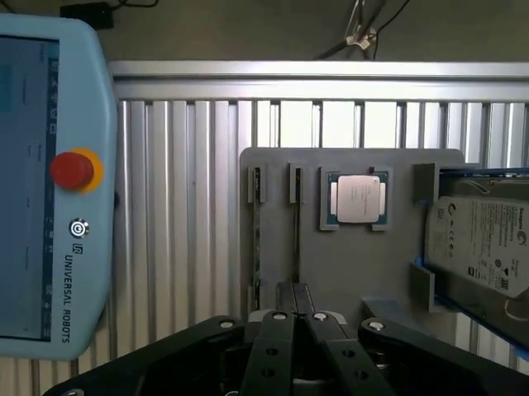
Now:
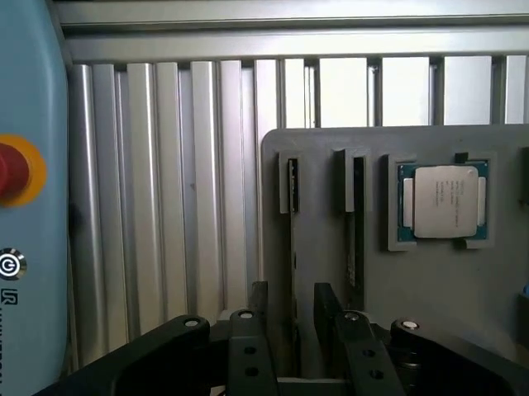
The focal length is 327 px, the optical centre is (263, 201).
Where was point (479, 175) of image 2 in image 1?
[381, 182]
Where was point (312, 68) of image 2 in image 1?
[275, 107]
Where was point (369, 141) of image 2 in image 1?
[309, 157]
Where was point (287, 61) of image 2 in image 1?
[259, 102]
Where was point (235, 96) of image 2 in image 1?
[223, 124]
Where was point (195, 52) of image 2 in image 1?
[198, 94]
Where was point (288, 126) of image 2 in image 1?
[258, 145]
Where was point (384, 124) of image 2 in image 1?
[322, 146]
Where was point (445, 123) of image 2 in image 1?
[365, 146]
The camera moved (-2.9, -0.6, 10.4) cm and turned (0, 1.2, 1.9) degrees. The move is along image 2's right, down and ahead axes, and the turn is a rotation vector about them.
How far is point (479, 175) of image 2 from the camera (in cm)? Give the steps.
Match in image 1: (381, 182)
Lens distortion: small
Corrected for the turn = (381, 182) rotated by (0, -1.2, -1.9) degrees = (373, 178)
Shift in x = 373 - 479 = -106 px
Pixels from centre = 373 - 263 = 110 px
Depth = (focal length * move right - pixels from centre * move ahead) / shift = (327 * (-2.9) - 110 * 10.4) / (-106) = (-948.3 - 1144) / (-106) = -2092.3 / (-106) = 19.7 cm
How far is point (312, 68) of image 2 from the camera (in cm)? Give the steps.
Match in image 1: (275, 107)
Lens distortion: small
Corrected for the turn = (275, 107) rotated by (0, -1.2, -1.9) degrees = (265, 107)
Shift in x = 265 - 312 = -47 px
Pixels from centre = 265 - 263 = 2 px
Depth = (focal length * move right - pixels from centre * move ahead) / shift = (327 * (-2.9) - 2 * 10.4) / (-47) = (-948.3 - 20.8) / (-47) = -969.1 / (-47) = 20.6 cm
